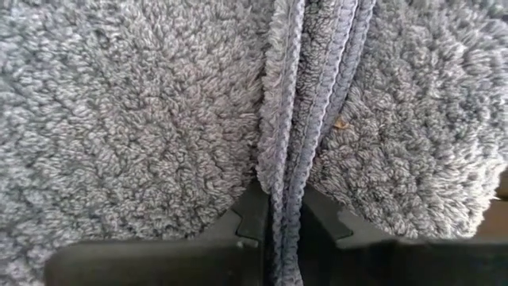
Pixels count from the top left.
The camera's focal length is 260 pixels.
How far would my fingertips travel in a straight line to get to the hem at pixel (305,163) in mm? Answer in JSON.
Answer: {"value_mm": 28}
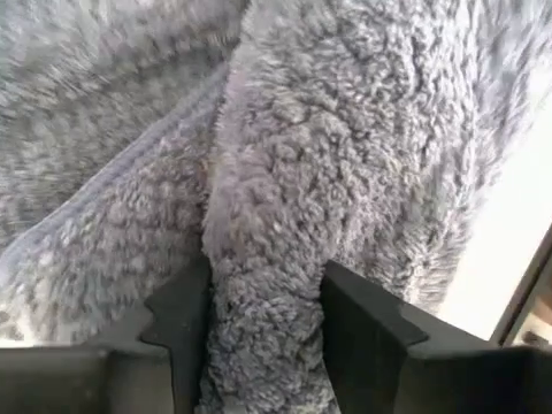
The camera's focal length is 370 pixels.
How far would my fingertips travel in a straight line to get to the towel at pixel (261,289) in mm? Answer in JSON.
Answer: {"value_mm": 16}
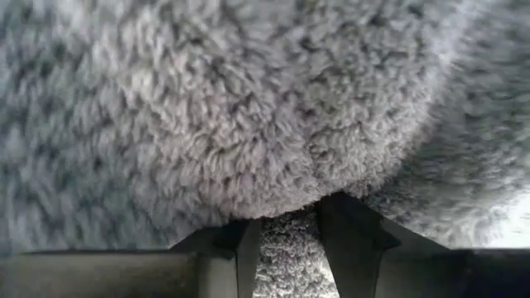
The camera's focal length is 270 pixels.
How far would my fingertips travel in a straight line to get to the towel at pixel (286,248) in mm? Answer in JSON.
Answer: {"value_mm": 21}
